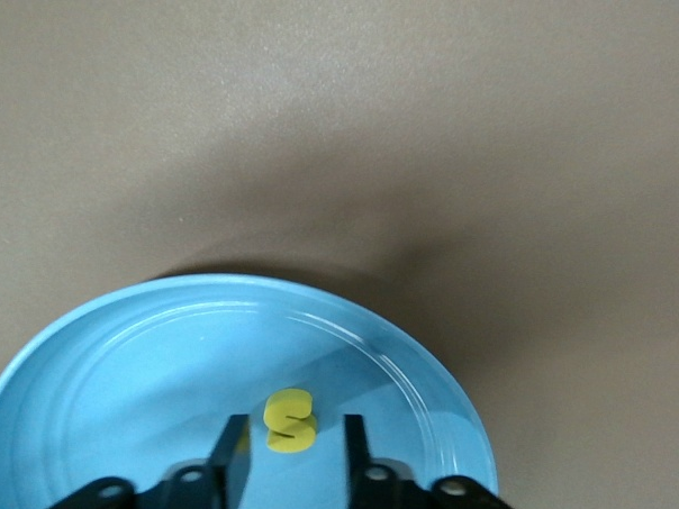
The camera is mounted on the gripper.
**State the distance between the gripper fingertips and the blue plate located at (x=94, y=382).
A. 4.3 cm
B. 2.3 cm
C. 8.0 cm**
C.

